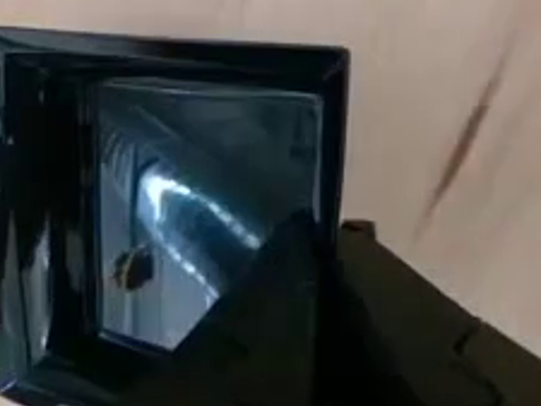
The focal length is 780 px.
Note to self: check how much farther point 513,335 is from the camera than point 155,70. 4.0 cm
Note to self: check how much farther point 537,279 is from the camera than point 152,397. 8.9 cm
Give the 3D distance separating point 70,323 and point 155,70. 4.8 cm
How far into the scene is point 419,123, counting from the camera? 14.7 cm
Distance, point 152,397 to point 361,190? 9.4 cm
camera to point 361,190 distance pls 15.1 cm
